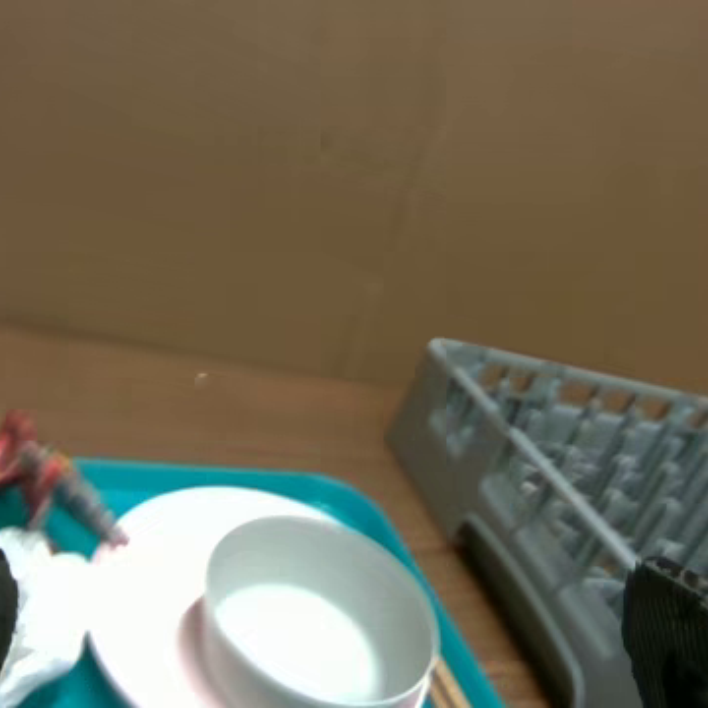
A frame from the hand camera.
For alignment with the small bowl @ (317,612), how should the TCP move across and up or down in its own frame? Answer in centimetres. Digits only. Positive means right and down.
[-0.3, 22.5]

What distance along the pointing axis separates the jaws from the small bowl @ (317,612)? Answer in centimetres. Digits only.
19.6

